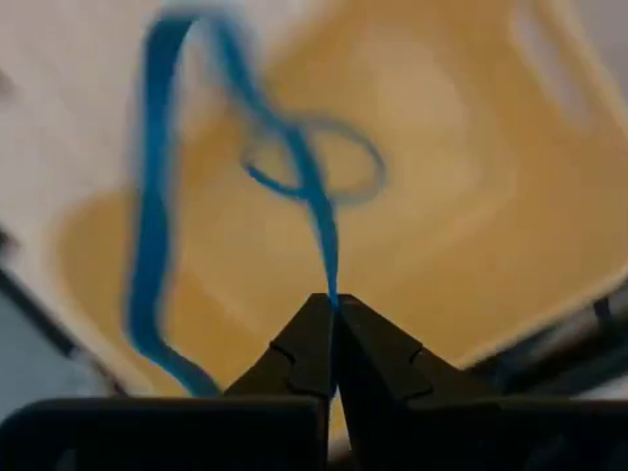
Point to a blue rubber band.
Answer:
(149, 196)

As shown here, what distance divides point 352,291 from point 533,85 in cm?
13.2

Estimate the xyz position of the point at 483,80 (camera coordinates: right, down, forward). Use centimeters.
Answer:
(7.6, -7.0, 19.7)

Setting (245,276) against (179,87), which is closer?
(179,87)

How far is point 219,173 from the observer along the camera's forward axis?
0.215m

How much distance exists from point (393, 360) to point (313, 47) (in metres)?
0.164

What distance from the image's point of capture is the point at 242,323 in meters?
0.239

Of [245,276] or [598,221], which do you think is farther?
[245,276]

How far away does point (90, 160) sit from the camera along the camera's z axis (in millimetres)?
218

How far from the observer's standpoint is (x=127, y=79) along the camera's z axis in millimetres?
203

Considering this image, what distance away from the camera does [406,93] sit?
0.201m

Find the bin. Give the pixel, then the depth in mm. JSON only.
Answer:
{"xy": [495, 196], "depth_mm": 215}

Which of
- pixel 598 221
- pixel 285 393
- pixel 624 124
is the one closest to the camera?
pixel 285 393

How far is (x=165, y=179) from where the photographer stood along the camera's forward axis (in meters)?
0.218

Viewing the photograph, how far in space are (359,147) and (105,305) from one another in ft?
0.462

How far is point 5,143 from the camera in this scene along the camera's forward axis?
0.710ft

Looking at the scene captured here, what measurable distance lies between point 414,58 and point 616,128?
0.092m

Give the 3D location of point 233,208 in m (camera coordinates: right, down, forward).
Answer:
(-0.043, -0.014, 0.220)

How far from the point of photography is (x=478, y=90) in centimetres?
19.9
